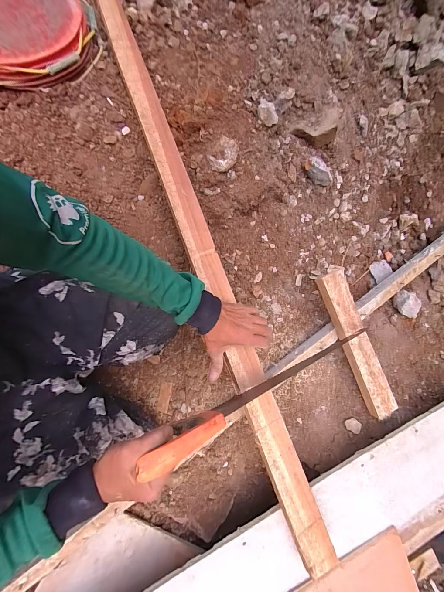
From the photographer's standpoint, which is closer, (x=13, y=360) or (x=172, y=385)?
(x=13, y=360)

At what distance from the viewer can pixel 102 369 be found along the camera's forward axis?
0.638 m

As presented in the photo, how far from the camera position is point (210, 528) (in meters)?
0.576

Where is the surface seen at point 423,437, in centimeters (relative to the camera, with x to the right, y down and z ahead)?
(44.0, 30.6, 53.9)

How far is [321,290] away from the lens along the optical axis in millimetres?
613

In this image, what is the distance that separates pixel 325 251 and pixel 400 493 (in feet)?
1.980

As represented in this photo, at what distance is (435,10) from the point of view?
727 millimetres

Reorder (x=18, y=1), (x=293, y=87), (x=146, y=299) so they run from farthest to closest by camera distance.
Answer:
1. (x=293, y=87)
2. (x=18, y=1)
3. (x=146, y=299)

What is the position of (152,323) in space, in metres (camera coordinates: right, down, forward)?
(-0.134, 0.053, 0.528)

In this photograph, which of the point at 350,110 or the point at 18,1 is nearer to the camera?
the point at 18,1

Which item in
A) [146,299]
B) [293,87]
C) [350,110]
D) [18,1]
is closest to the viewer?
[146,299]

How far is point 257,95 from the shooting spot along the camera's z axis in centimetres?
65.0

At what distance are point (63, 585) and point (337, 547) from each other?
0.546 metres

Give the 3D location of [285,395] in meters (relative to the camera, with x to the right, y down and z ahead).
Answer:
(0.160, 0.244, 0.635)

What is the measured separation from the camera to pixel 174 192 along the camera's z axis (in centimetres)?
55.3

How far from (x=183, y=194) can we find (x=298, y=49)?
49.1cm

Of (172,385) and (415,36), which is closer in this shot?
(172,385)

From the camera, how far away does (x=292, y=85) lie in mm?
635

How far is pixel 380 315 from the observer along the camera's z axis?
0.702 m

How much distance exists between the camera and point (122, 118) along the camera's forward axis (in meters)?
0.626

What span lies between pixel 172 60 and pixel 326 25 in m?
0.413

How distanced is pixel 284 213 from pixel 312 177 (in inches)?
4.86

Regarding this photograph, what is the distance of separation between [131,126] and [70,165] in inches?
6.67
